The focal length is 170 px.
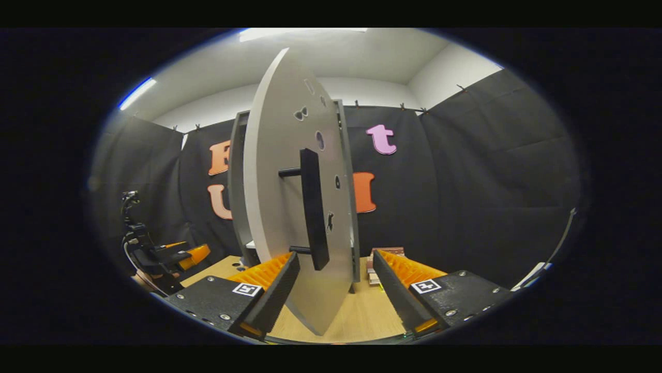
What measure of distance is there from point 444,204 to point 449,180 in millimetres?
202

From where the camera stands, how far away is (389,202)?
104.7 centimetres

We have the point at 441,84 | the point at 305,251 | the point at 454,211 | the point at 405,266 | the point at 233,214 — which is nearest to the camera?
the point at 405,266

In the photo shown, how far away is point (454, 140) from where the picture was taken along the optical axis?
34.69 inches

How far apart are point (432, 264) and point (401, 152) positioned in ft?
3.306

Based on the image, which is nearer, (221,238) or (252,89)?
(221,238)

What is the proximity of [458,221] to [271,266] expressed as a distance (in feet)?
3.955

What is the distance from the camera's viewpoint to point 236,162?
20.44 inches

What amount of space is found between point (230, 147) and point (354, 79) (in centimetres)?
233.5

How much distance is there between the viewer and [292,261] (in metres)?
0.130

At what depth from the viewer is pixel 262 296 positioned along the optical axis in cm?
6.7

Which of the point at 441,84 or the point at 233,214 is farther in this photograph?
the point at 441,84

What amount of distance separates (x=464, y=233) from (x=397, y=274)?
1132 millimetres

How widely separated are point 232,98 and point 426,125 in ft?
8.138

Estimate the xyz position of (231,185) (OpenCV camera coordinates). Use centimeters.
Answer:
(-35.0, -1.9, 49.3)

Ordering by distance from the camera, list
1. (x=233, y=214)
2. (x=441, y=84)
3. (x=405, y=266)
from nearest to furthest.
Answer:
(x=405, y=266)
(x=233, y=214)
(x=441, y=84)

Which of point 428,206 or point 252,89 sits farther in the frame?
point 252,89

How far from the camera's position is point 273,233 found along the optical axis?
0.138m

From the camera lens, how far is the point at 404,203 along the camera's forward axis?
104.4 centimetres

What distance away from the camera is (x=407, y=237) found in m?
1.016

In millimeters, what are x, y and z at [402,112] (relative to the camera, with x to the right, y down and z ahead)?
(590, -744, 1149)

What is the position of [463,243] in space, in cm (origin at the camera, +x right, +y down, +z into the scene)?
(89.1, 41.0, 79.6)

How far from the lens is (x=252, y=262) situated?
55.9 centimetres
